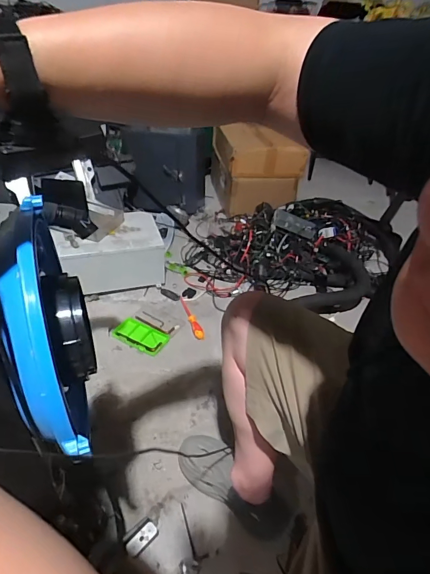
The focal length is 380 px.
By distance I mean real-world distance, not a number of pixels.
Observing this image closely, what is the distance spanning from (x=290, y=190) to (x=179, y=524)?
5.060 feet

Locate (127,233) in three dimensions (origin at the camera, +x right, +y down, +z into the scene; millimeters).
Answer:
(-348, -211, 1512)

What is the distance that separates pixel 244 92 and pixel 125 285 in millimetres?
1241

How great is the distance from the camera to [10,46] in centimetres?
24.8

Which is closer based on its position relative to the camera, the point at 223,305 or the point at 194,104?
the point at 194,104

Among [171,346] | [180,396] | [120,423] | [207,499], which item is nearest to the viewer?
[207,499]

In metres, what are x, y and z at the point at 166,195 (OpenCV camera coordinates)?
(-0.252, -0.475, 1.988)

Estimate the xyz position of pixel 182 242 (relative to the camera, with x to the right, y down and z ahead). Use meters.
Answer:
(-0.152, -0.206, 1.790)

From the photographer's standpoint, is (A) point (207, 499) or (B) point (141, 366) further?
(B) point (141, 366)

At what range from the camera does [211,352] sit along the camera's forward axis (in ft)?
4.27

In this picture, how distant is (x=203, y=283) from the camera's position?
5.126ft

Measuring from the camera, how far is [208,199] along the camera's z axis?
89.30 inches

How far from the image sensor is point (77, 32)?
272 millimetres

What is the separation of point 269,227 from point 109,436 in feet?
3.62

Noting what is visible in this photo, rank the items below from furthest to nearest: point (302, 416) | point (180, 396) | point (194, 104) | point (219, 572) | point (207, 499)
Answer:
point (180, 396), point (207, 499), point (219, 572), point (302, 416), point (194, 104)

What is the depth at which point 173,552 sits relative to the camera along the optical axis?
832 mm

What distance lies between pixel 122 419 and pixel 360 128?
3.110 ft

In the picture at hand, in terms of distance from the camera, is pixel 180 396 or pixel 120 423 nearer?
pixel 120 423

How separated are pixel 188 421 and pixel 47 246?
2.368 feet

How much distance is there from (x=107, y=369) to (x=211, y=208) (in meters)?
1.19

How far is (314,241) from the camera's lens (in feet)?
5.49

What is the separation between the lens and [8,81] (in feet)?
0.84

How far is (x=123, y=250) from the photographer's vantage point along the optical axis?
1.43 meters
